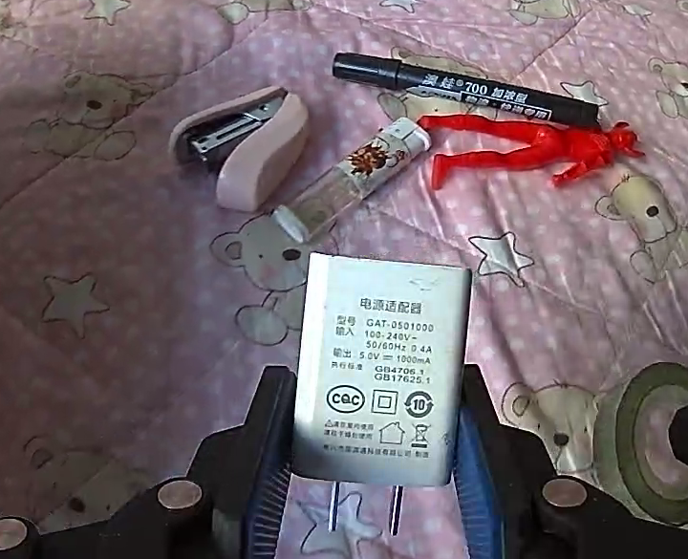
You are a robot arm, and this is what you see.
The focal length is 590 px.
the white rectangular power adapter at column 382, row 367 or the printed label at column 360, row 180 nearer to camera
white rectangular power adapter
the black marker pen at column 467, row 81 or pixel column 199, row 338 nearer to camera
pixel column 199, row 338
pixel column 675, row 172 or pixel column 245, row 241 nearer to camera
pixel column 245, row 241
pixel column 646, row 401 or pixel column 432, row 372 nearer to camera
pixel column 432, row 372
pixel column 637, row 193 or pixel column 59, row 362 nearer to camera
pixel column 59, row 362
